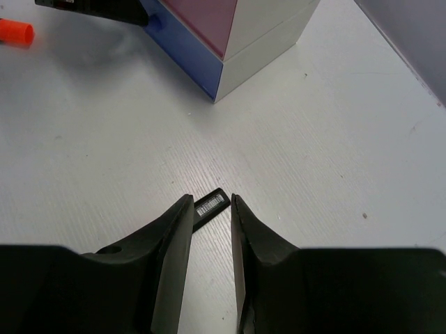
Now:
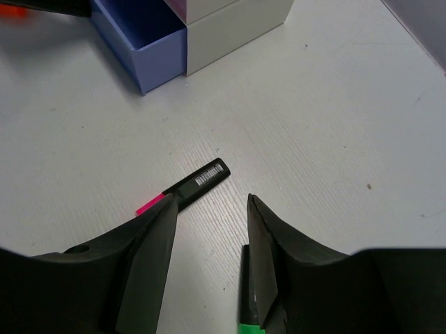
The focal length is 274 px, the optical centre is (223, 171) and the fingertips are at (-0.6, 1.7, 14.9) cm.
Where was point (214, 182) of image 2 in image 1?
[215, 212]
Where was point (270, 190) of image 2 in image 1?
[269, 219]
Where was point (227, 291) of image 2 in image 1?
[226, 320]
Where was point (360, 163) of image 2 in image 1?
[357, 192]
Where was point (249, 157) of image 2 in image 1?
[249, 186]
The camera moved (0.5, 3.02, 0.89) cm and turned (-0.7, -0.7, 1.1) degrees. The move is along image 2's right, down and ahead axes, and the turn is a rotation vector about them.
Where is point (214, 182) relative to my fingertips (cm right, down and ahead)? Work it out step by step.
In image 1: (215, 212)
Lens distortion: small
Without the rotation = (215, 212) rotated by (0.7, 0.7, -1.1) degrees = (219, 209)
Shift in y = 209 - 182 = 27 px
Pixels from centre = 209 - 171 = 38 px
Depth = (focal length * move down - pixels from centre * move ahead) / shift = (274 * 3.02 - 38 * 0.89) / 27 = (827.48 - 33.82) / 27 = 793.66 / 27 = 29.4 cm
Right of the camera = (x - centre x) * depth / focal length = (214 - 223) * 29.4 / 274 = -1.0 cm
Down from the camera = (y - centre y) * depth / focal length = (182 - 171) * 29.4 / 274 = 1.2 cm
From the fingertips = (right, down, depth) - fingertips = (-1.0, 1.2, 29.4) - (-0.6, 1.7, 14.9) = (-0.4, -0.5, 14.5) cm
Between the fingers? no
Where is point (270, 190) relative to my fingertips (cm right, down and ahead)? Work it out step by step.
In image 1: (269, 219)
Lens distortion: small
Without the rotation = (269, 219) rotated by (0.7, 0.7, -1.1) degrees = (273, 215)
Shift in y = 215 - 190 = 25 px
Pixels from centre = 215 - 171 = 44 px
Depth = (focal length * move down - pixels from centre * move ahead) / shift = (274 * 3.02 - 44 * 0.89) / 25 = (827.48 - 39.16) / 25 = 788.32 / 25 = 31.5 cm
Right of the camera = (x - centre x) * depth / focal length = (270 - 223) * 31.5 / 274 = 5.4 cm
Down from the camera = (y - centre y) * depth / focal length = (190 - 171) * 31.5 / 274 = 2.2 cm
From the fingertips = (right, down, depth) - fingertips = (5.4, 2.2, 31.5) - (-0.6, 1.7, 14.9) = (6.0, 0.5, 16.6) cm
Between the fingers? no
